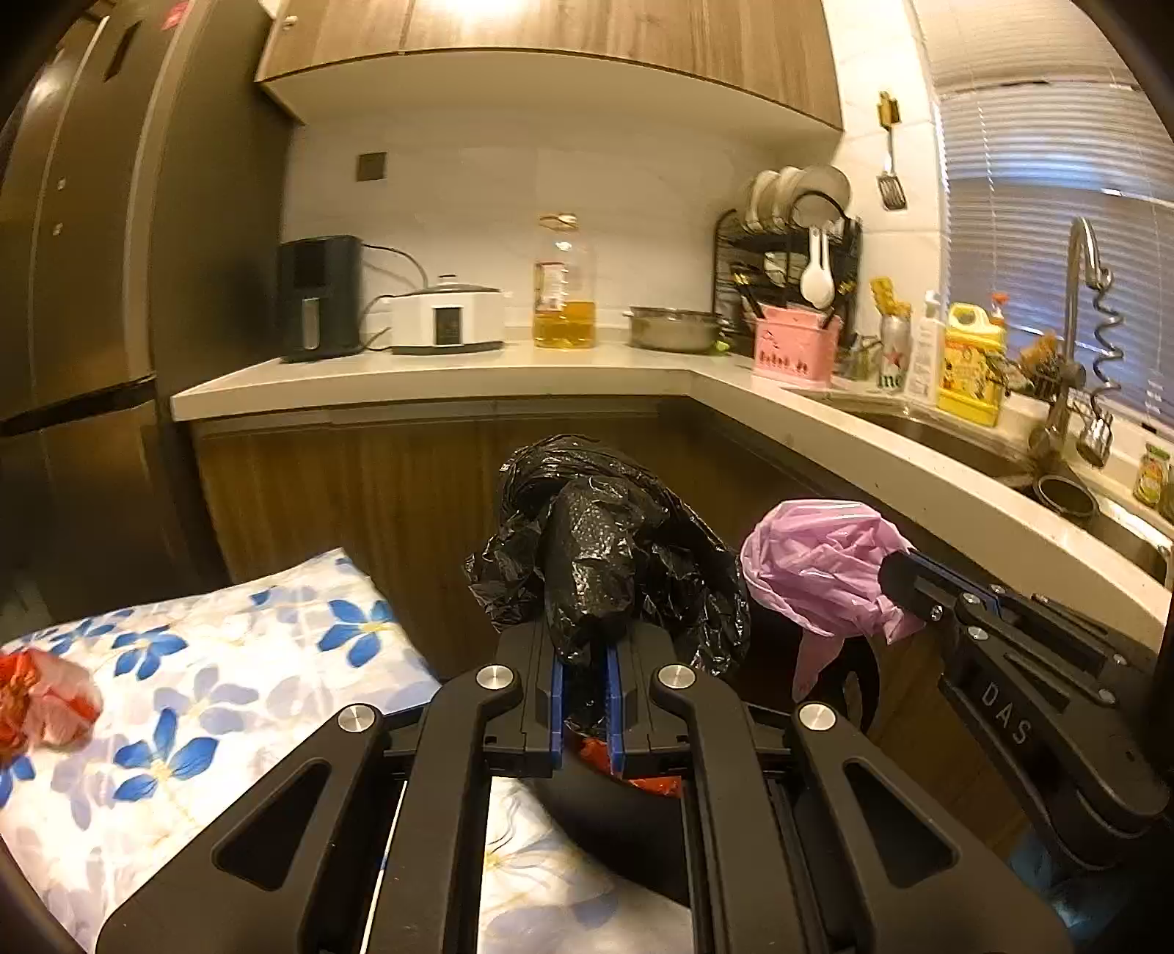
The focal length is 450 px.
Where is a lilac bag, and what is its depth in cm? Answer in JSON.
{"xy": [813, 558], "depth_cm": 16.2}
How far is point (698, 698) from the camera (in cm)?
6.9
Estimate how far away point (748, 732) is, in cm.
6.1
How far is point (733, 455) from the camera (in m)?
0.703
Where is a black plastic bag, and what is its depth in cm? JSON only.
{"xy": [593, 544], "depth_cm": 10.0}
